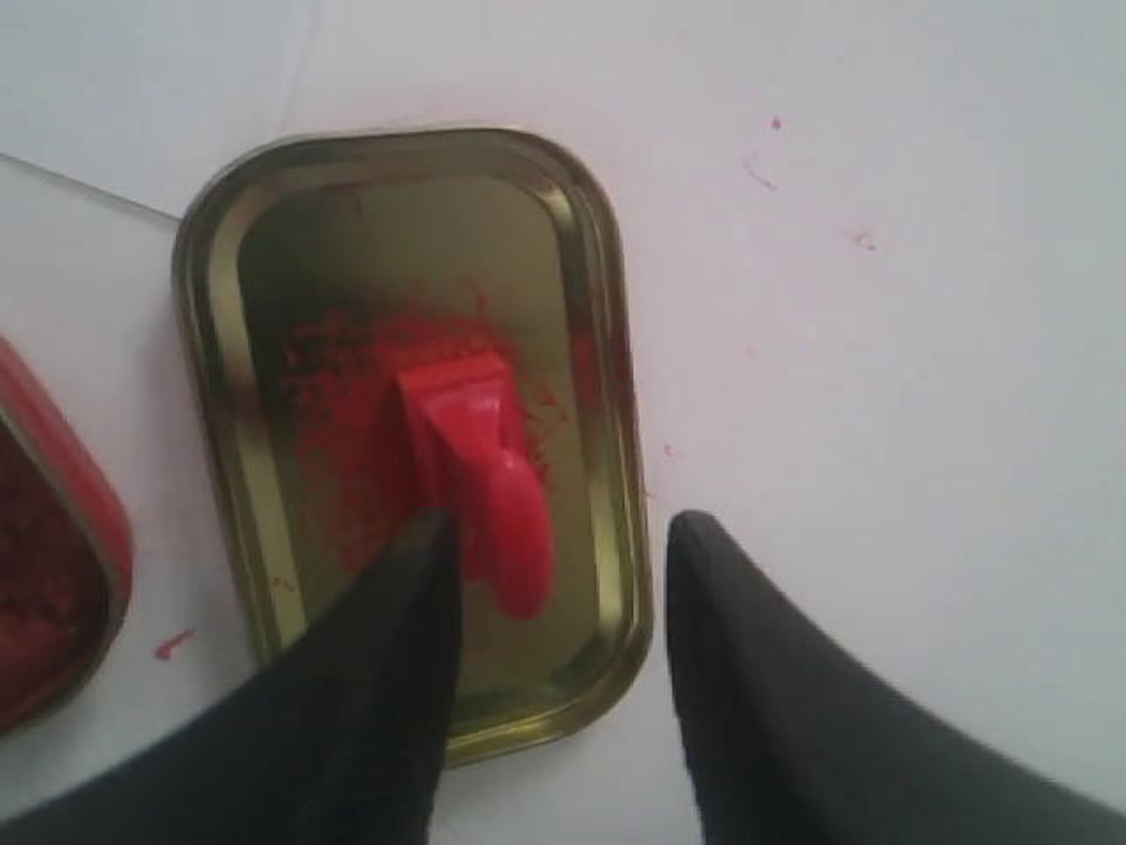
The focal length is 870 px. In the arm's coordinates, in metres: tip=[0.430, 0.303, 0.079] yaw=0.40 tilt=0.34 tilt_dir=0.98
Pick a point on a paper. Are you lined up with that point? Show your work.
Paper: pixel (131, 97)
Where the gripper would land: (457, 468)
Gap right in the picture ~ -0.061 m
Gap up in the picture ~ 0.074 m
Picture right, in the arm's axes = (cos(yaw), sin(yaw)) = (cos(0.40), sin(0.40)) = (0.921, 0.389)
Picture up, in the arm's axes = (-sin(yaw), cos(yaw)) = (-0.389, 0.921)
Move = gap right * picture right + gap up * picture up = -0.061 * (0.921, 0.389) + 0.074 * (-0.389, 0.921) = (-0.085, 0.044) m
Goal = tip + move = (0.430, 0.303) + (-0.085, 0.044) = (0.345, 0.347) m
Distance to move = sqrt((-0.085)**2 + 0.044**2) = 0.096 m
Lined up (within 0.02 m)? 0.096 >= 0.02, so no
